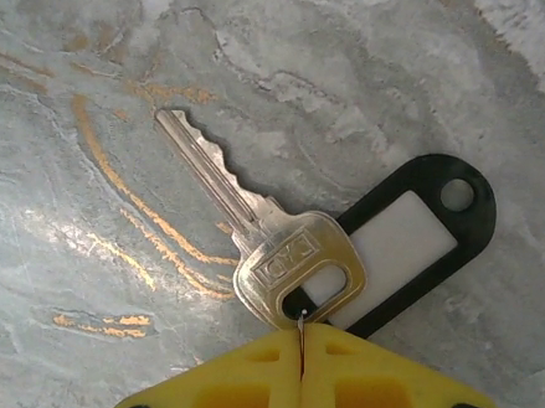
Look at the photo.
1. Quick one: depth of the white label at (x=412, y=237)? (Unit: centimeters) No need to be exact.
10 centimeters.
2. Depth of the silver key at (x=270, y=243) from the viewer? (Unit: centimeters) No need to be exact.
10 centimeters.
3. In this picture, how far from the camera is the surface at (x=325, y=211)? (Unit: centimeters) No need to be exact.
10 centimeters.
